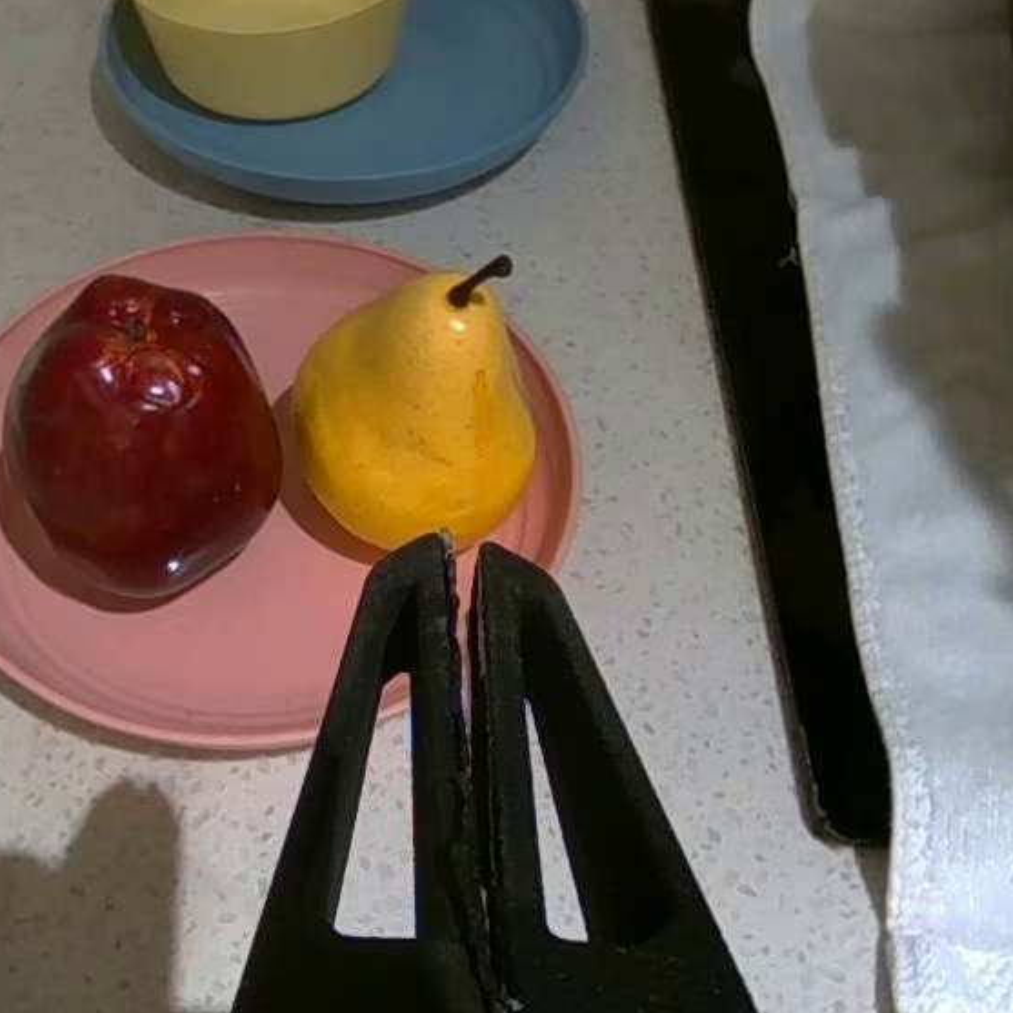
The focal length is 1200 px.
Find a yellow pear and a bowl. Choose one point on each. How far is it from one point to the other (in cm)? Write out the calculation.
Yellow pear: pixel (413, 413), depth ≈ 31.4 cm
Bowl: pixel (277, 35), depth ≈ 44.2 cm
Offset in the image plane ≈ 17.1 cm
Depth offset = 44.2 - 31.4 = 12.8 cm
Distance = √(offset in the image plane² + depth offset²) = √(17.1² + 12.8²) = 21.4 cm
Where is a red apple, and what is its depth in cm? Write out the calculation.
Pixel: (139, 413)
Edges: (42, 335), (247, 540)
Apparent size = √((247 - 42)² + (540 - 335)²) = 290 px
Physical size ≈ 7.5 cm
Distance = focal length × physical size / apparent size = 1200 × 7.5 / 290 = 31.0 cm
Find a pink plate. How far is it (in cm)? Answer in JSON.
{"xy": [204, 671], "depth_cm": 34.1}
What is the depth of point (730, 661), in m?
0.35
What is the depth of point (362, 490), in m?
0.33
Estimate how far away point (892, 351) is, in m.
0.41
